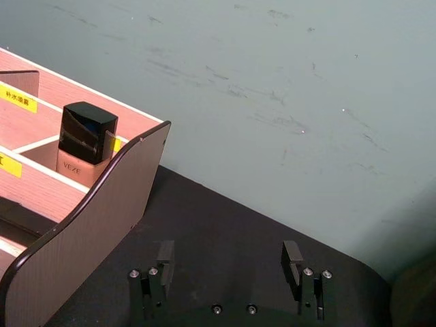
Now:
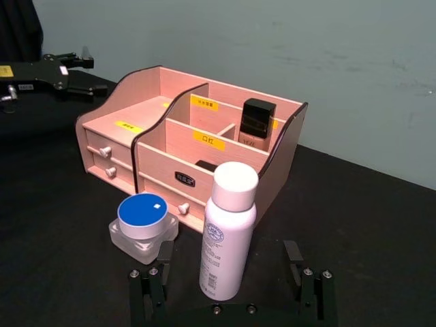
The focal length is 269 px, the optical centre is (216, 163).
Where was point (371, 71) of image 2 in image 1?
[251, 99]
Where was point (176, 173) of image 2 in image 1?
out of view
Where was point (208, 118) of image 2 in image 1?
[23, 121]
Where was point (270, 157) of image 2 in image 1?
[87, 196]
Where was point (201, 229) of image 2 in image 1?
out of view
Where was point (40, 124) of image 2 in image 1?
out of view
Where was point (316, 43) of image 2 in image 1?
[197, 55]
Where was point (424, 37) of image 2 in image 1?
[301, 74]
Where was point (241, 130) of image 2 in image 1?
[60, 147]
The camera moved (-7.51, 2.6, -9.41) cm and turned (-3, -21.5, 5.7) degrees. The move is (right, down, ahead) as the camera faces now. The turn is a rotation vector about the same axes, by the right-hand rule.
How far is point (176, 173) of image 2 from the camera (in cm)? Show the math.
Same point in image 1: out of view, so can't triangulate
Estimated depth ≈ 32.8 cm
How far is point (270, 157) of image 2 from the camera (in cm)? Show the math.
Same point in image 1: (87, 196)
Lens distortion: small
With the camera's turn undone = (87, 196) rotated by (3, 21.5, -5.7) degrees = (200, 186)
Parallax in x = 200 - 270 = -70 px
Pixels from centre = 200 - 216 = -16 px
Depth = (focal length · move right - pixels from centre · move ahead) / parallax = (269 · (-7.51) - (-16) · (-9.41)) / (-70) = (-2020.19 - 150.56) / (-70) = -2170.75 / (-70) = 31.0 cm
